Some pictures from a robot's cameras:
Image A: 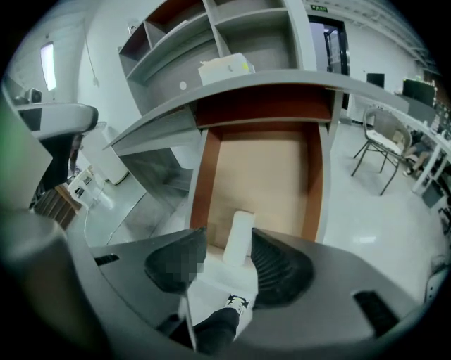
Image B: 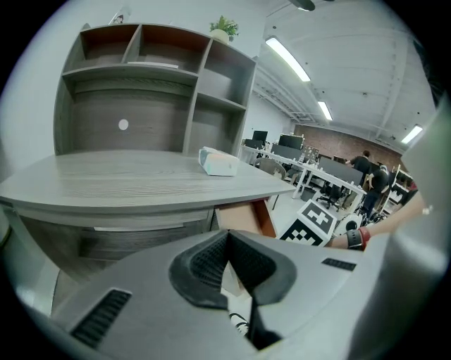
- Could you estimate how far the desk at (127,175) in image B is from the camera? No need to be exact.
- 168 millimetres
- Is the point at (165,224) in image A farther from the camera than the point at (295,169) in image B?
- No
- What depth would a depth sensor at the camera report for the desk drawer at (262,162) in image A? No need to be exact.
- 178 millimetres
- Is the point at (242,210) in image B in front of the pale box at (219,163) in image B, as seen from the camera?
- No
